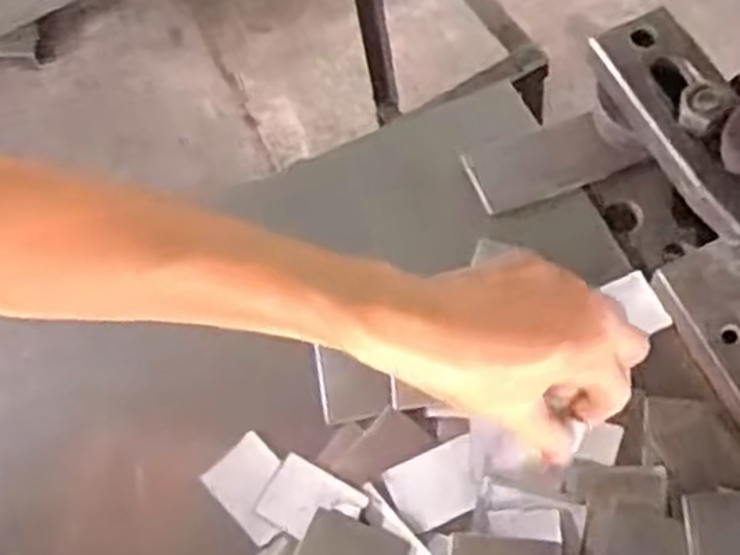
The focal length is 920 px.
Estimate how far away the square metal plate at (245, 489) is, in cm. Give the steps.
Opposite edges: (217, 460), (280, 532)
Real size ≈ 4.6 cm
Apparent size = √((280 - 217)² + (532 - 460)²) = 96 px
Depth = focal length × real size / apparent size = 920 × 4.6 / 96 = 44.1 cm
